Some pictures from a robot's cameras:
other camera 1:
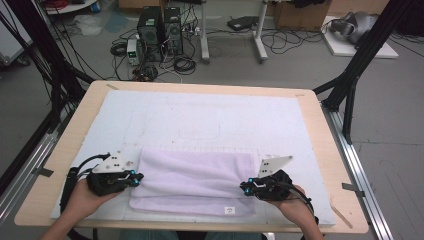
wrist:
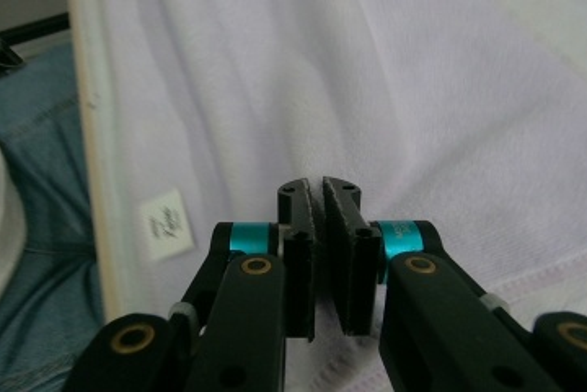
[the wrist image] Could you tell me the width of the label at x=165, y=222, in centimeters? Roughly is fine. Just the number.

2

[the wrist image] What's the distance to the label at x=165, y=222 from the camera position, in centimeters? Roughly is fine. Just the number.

16

